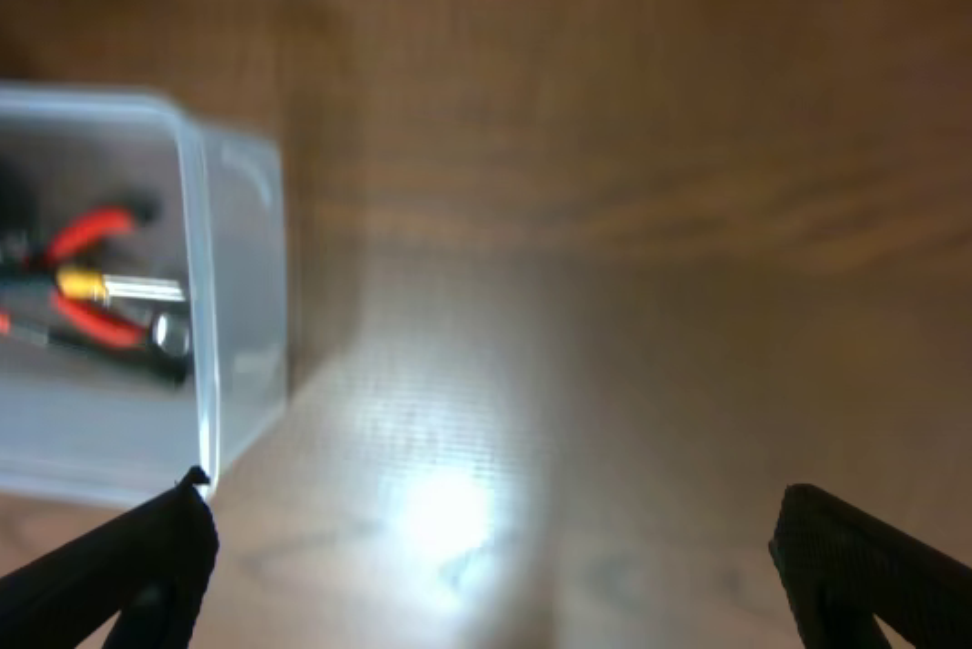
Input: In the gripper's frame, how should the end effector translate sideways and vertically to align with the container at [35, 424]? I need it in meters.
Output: Left 0.31 meters, then down 0.16 meters.
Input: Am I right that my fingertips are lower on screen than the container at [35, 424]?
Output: Yes.
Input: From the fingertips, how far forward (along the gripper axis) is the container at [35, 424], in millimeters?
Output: Roughly 259 millimeters.
